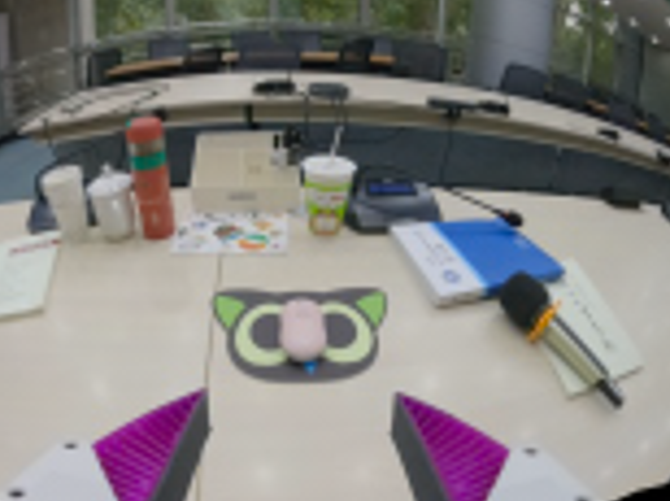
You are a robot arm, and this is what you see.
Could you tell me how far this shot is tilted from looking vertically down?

56 deg

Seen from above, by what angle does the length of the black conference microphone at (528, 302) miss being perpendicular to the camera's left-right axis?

44 deg

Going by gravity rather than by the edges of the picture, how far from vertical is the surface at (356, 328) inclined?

90 deg

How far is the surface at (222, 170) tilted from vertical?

56 deg

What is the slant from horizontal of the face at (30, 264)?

0 deg

